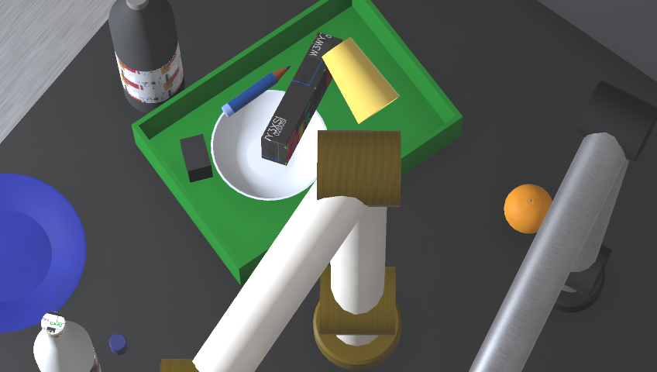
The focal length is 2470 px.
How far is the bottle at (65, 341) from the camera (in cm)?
317.6
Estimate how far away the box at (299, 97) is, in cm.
359.9
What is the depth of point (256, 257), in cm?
336.5
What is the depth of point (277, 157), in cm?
338.9
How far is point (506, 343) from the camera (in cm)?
288.1
